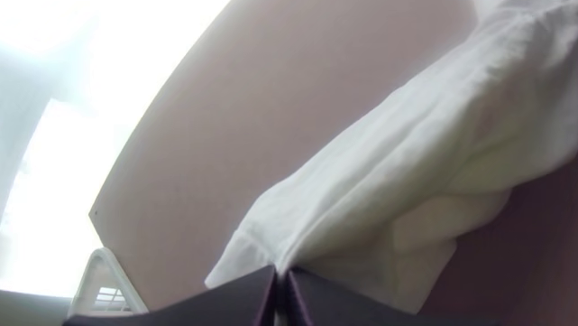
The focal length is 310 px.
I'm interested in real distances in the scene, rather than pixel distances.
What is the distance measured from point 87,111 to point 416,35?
63.1 cm

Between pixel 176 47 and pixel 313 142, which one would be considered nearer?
pixel 313 142

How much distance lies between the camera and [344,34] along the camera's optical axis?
39.6cm

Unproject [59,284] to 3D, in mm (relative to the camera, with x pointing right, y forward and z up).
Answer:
(-667, 672, -337)

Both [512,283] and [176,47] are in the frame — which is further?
[176,47]

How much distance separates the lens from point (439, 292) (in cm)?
24.8

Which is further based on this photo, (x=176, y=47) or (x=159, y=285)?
(x=176, y=47)

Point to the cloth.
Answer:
[428,142]

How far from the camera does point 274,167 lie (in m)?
0.372

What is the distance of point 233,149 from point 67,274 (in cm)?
70.0

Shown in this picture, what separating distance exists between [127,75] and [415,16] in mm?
568

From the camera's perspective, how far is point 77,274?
27.98 inches

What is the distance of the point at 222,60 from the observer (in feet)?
1.593

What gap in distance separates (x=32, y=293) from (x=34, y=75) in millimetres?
611

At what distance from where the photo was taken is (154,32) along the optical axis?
1.948ft

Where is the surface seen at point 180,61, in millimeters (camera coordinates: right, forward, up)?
(-200, 540, 193)

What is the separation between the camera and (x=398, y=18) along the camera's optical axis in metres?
0.369

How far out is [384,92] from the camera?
1.125ft
